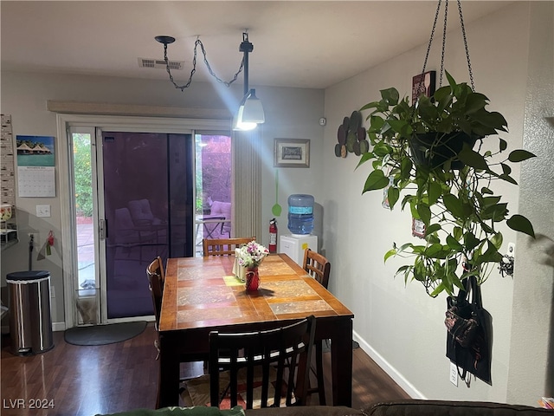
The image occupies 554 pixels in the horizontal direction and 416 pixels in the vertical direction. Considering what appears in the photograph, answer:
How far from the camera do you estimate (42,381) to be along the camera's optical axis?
304cm

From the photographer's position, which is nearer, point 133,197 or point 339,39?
point 339,39

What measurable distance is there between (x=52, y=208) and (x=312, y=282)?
8.71ft

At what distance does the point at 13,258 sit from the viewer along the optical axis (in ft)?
12.6

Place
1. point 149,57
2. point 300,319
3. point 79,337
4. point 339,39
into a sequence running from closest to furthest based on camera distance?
point 300,319
point 339,39
point 149,57
point 79,337

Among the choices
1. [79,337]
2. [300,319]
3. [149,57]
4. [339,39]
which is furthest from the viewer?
[79,337]

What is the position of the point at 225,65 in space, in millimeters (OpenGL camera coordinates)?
(-418, 1155, -3381)

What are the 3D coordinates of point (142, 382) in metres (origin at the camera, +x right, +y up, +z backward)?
(-0.99, -1.28, -3.06)

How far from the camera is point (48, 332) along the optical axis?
3590 millimetres

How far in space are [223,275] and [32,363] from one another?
6.05 ft

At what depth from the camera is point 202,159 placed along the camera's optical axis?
4.30m

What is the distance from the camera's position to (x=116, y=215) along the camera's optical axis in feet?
13.7

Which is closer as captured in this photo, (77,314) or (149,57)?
(149,57)

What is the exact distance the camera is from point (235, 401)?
1.62 metres

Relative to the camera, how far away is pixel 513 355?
2039mm

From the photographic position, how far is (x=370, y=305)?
3.57 m

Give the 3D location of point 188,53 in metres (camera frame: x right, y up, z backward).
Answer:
(-0.65, 1.13, -3.04)

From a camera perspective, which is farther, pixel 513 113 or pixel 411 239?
pixel 411 239

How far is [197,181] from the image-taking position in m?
4.30

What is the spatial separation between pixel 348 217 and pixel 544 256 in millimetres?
2078

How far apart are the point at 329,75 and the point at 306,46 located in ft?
3.24

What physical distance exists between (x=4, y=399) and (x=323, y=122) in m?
3.57

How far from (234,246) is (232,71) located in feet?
5.23
